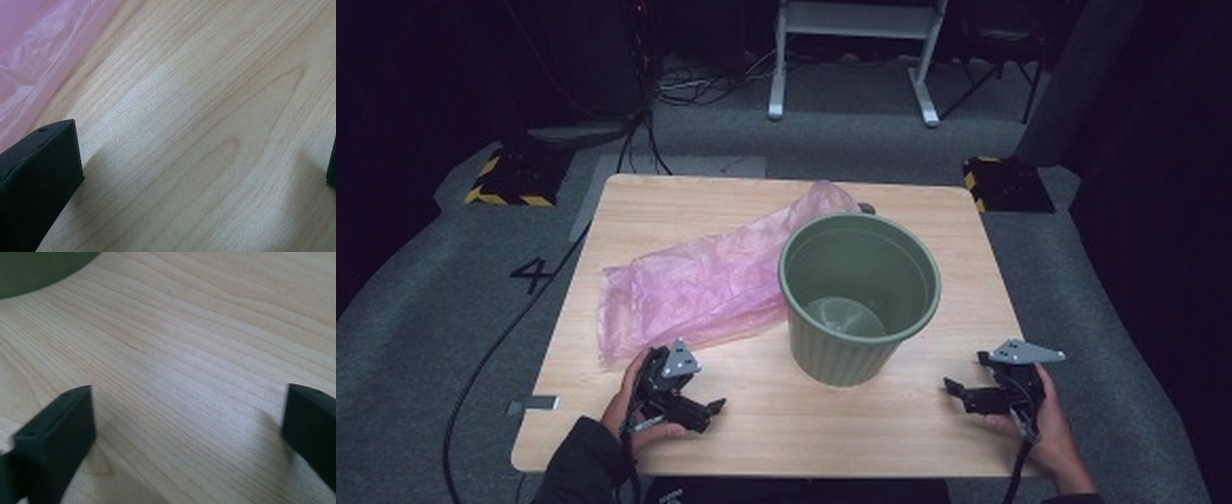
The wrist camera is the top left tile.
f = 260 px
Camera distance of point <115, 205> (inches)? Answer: 3.7 inches.
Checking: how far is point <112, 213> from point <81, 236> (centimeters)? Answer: 1.3 centimeters.
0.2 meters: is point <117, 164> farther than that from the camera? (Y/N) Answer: N.
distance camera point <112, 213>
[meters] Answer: 0.092 meters.
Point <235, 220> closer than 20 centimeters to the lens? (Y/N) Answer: Y.
